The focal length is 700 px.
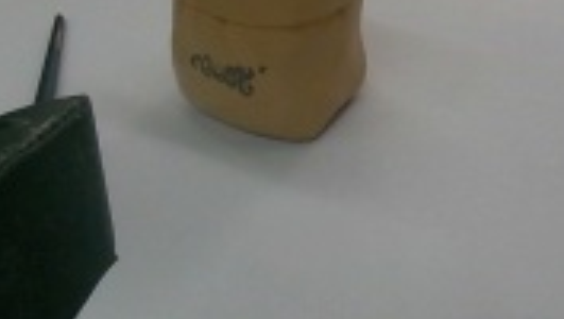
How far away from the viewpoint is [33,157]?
0.079 metres

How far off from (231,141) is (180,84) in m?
0.039

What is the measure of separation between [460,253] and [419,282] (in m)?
0.020

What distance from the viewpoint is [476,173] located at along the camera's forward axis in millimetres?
277

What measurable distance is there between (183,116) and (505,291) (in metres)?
0.169

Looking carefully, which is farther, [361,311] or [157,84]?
[157,84]

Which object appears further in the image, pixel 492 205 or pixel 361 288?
pixel 492 205

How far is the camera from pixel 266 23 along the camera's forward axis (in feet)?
0.890

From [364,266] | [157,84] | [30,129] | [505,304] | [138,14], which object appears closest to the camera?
[30,129]

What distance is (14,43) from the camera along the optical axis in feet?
1.297

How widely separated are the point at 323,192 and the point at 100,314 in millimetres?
91

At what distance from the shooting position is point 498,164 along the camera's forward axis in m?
0.280

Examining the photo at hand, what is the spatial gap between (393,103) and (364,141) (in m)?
0.031

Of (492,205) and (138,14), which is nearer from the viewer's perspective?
(492,205)

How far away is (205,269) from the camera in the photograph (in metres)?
0.257

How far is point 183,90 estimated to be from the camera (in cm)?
32.3

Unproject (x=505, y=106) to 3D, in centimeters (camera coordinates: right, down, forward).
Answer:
(10.3, -2.4, 30.8)

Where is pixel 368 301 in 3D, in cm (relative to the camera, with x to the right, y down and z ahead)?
(3.0, 4.8, 23.6)

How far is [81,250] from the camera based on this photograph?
0.088 metres

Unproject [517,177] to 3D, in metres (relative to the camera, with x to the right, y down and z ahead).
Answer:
(0.096, 0.007, 0.272)

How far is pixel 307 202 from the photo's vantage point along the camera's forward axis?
277 mm

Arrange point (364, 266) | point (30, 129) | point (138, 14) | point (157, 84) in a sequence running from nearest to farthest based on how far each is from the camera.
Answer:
point (30, 129) < point (364, 266) < point (157, 84) < point (138, 14)

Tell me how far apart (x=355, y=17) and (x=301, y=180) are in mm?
72
